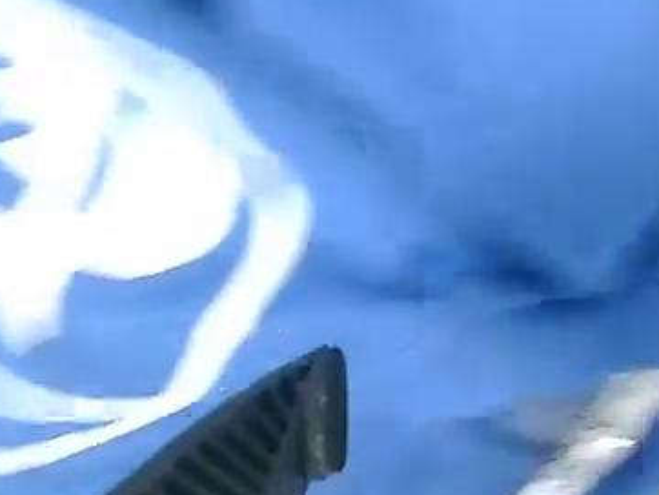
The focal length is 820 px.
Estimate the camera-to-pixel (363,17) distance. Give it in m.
0.177 m, roughly.
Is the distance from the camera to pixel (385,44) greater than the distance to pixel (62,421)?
No.
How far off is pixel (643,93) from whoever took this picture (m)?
Its depth is about 0.177 m.
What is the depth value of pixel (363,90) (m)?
The camera is 0.182 m from pixel (363,90).
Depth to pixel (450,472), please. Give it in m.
I'd say 0.201 m.
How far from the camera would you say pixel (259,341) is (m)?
It's about 0.196 m away.
